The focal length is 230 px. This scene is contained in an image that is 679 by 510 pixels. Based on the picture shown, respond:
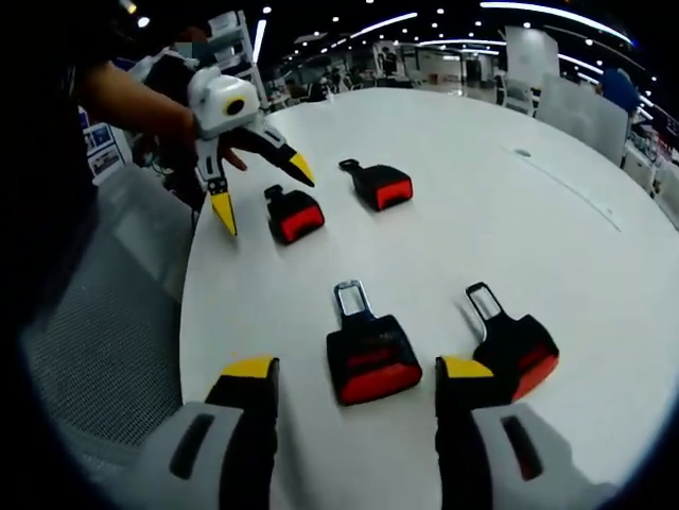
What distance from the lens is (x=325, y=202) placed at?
272 mm

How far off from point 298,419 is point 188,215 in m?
0.405

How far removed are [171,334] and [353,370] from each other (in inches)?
8.57

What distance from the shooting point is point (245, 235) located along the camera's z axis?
0.261 m

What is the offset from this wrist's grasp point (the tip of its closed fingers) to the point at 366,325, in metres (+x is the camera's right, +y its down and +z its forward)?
(0.007, -0.023, 0.003)

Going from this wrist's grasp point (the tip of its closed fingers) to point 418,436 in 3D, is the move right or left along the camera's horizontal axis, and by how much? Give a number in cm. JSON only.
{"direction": "right", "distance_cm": 3.7}

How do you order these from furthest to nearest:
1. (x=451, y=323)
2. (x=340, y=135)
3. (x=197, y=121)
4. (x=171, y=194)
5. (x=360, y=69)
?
(x=360, y=69) > (x=340, y=135) > (x=171, y=194) > (x=197, y=121) > (x=451, y=323)

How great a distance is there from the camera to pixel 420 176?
277mm

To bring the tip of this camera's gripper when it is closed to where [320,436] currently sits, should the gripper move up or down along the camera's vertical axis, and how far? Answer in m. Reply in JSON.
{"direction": "down", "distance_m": 0.047}

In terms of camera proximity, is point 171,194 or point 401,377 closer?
point 401,377

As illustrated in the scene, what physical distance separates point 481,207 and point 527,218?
2.42 inches

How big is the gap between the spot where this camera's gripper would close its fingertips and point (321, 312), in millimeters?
53

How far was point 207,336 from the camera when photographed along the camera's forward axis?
169 millimetres

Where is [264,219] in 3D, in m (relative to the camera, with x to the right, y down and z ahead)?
(-0.109, -0.053, 0.275)

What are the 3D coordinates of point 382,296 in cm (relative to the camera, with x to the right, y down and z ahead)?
(2.6, 2.8, 16.8)

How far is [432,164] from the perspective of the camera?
0.301m

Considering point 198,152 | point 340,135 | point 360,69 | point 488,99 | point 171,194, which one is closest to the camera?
point 198,152

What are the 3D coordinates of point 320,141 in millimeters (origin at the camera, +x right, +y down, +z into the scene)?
(-62, -271, 463)

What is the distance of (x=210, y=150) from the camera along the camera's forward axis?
0.203m

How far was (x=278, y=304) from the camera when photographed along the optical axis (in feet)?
0.592

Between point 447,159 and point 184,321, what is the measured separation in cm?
41.7

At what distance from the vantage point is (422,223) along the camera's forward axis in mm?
214

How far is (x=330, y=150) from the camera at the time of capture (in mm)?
408

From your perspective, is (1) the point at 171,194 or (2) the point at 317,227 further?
(1) the point at 171,194

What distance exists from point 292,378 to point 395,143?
408mm

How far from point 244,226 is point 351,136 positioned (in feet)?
1.073

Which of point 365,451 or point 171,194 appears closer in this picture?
point 365,451
